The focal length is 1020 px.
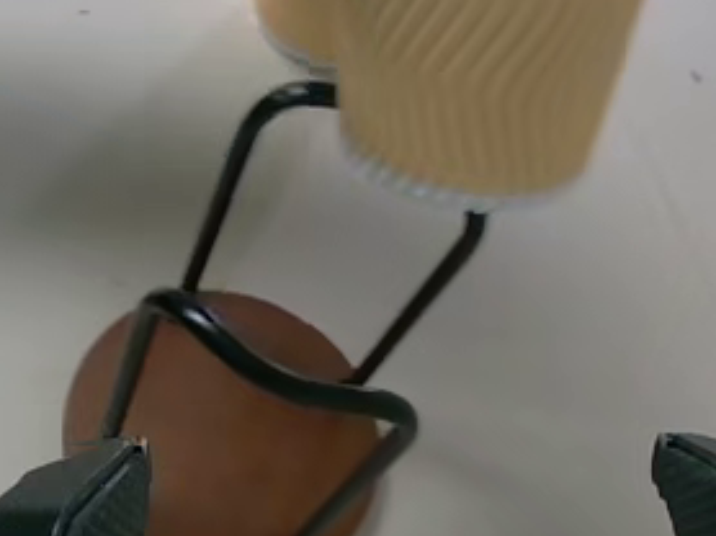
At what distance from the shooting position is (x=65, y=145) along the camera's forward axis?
1.221 ft

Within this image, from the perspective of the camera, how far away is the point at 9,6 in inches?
15.59

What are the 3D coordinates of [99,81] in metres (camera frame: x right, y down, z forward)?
(-0.099, -0.071, 0.392)

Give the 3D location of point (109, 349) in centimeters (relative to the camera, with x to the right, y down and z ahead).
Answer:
(-8.2, 2.7, 33.0)

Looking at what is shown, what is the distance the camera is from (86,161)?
1.220 feet

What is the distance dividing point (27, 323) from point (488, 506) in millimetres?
170

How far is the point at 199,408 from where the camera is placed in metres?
0.328

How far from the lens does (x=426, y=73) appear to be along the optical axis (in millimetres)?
202

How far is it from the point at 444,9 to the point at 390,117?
1.08 inches

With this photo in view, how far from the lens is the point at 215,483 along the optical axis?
317 mm

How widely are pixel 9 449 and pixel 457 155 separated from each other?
0.179 meters

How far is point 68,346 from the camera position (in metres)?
0.332

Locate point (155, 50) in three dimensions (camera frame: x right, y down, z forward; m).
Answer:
(-0.081, -0.086, 0.410)

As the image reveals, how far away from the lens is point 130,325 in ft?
1.107

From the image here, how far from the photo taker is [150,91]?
0.399m
